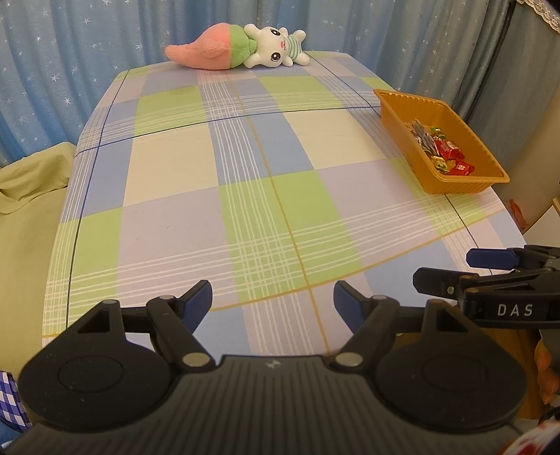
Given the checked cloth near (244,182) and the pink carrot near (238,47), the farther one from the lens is the pink carrot.
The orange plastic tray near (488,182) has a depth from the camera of 33.0 cm.
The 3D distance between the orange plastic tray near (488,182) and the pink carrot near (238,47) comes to 62.1 cm.
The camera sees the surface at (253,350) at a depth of 24.1 cm.
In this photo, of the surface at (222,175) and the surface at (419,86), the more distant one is the surface at (419,86).
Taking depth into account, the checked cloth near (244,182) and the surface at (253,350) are 23.0 cm apart.
